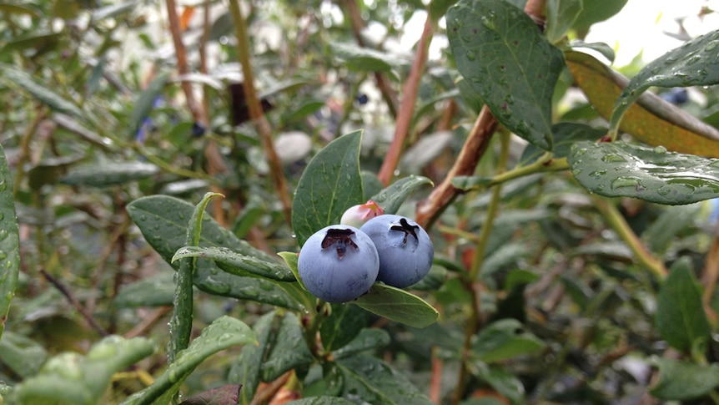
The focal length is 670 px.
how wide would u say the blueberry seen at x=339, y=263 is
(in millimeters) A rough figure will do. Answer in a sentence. Measured across, the blueberry seen at x=339, y=263 comes to 15 mm.
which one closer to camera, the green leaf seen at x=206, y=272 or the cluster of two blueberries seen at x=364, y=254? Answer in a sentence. Between the green leaf seen at x=206, y=272 and the cluster of two blueberries seen at x=364, y=254, the one that comes first in depth is the cluster of two blueberries.
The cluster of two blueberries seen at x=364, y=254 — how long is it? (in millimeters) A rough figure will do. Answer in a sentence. A ruler laid along the cluster of two blueberries seen at x=364, y=254 would read about 26 mm.
